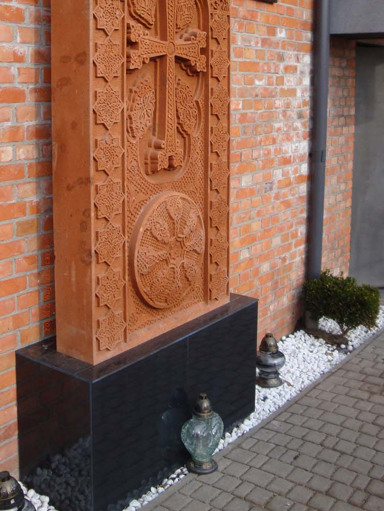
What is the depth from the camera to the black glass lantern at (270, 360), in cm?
405.5
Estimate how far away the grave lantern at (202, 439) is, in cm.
301.4
